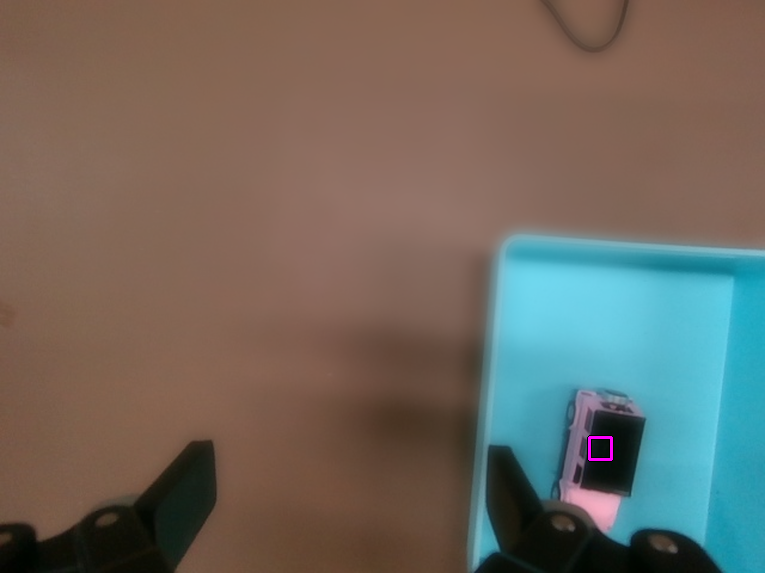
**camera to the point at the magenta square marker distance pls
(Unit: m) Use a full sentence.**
Along the camera's viewing axis, the point at the magenta square marker is 0.385 m out.

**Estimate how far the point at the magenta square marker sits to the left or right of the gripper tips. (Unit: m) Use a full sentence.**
I need to move sideways to line up with the point at the magenta square marker, and the move is 0.193 m right.

